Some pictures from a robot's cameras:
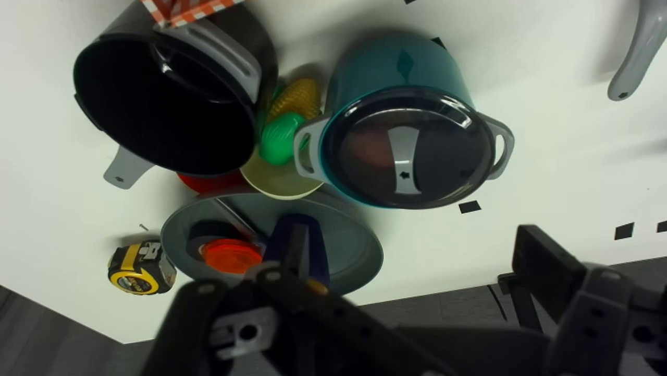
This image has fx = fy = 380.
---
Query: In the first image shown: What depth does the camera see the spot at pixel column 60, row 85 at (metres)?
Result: Maybe 0.328 meters.
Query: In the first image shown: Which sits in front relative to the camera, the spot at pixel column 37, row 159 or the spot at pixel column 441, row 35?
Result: It looks like the spot at pixel column 441, row 35 is nearer.
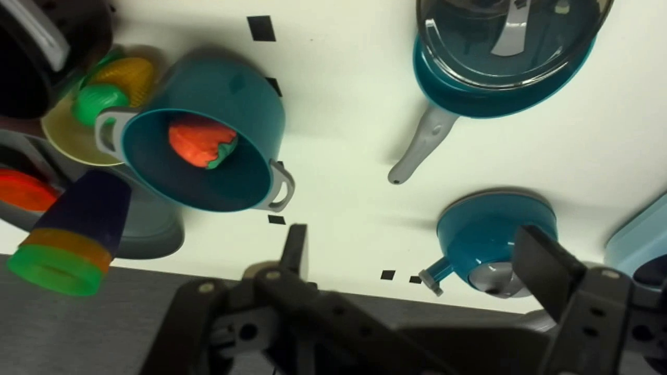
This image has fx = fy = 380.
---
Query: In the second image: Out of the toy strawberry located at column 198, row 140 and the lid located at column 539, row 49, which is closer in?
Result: That would be the lid.
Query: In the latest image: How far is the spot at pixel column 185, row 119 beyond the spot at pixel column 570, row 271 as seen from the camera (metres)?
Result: My estimate is 0.194 meters.
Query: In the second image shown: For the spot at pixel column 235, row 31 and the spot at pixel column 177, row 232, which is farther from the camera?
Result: The spot at pixel column 177, row 232.
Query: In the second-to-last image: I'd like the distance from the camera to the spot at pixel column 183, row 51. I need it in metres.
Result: That's 0.195 meters.
